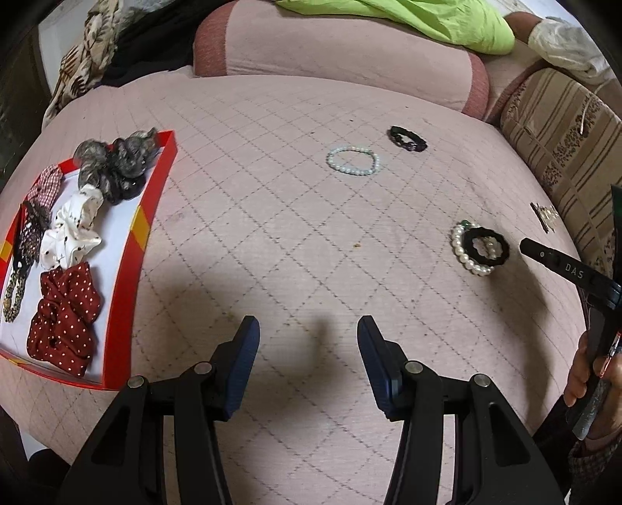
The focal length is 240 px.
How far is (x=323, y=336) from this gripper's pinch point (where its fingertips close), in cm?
3.0

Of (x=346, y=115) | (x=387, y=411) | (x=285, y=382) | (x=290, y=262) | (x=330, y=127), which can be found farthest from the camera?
(x=346, y=115)

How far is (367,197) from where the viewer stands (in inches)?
9.03

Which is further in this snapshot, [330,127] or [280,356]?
[330,127]

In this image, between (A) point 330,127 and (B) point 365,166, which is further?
(A) point 330,127

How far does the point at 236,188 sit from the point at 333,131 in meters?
0.160

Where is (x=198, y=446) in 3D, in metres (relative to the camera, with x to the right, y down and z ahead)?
(-0.028, 0.047, 0.042)

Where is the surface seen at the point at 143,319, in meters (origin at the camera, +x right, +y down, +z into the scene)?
(-0.120, 0.043, 0.139)

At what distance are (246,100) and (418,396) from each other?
408 mm

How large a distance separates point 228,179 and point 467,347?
0.269 meters

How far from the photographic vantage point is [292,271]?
17.7 cm

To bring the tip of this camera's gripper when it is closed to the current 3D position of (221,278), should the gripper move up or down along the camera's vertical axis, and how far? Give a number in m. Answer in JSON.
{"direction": "up", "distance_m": 0.021}

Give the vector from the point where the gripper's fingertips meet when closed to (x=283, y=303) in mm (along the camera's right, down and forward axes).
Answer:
(-18, -5, 33)

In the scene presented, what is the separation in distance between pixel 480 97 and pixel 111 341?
2.787ft

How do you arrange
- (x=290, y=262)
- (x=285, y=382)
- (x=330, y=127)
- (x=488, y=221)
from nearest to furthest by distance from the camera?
(x=285, y=382) < (x=290, y=262) < (x=488, y=221) < (x=330, y=127)

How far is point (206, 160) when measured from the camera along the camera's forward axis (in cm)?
22.9

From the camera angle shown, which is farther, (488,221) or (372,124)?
(372,124)

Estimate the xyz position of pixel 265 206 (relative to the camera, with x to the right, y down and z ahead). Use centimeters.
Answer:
(-3.9, -4.7, 20.5)

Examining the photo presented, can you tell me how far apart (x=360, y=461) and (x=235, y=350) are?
117mm

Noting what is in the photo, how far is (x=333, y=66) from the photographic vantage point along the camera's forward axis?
409 millimetres

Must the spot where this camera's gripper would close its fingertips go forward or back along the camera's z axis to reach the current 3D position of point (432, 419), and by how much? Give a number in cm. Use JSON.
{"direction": "back", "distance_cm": 8.1}

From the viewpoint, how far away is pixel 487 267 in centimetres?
19.9

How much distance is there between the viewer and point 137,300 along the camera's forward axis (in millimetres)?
145

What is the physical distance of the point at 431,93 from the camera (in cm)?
44.0

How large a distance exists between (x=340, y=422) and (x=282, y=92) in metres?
0.444

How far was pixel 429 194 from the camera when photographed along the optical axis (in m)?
0.247

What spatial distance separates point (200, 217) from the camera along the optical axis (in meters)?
0.191
